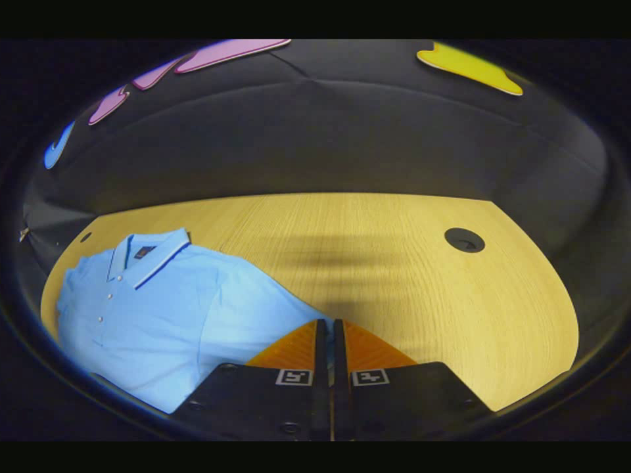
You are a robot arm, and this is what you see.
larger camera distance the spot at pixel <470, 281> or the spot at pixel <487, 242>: the spot at pixel <487, 242>
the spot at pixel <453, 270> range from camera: 18.4 centimeters
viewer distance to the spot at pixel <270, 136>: 26.3 centimeters
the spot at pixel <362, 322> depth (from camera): 14.7 centimeters
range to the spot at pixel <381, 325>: 14.3 centimeters
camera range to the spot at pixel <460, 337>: 11.7 centimeters
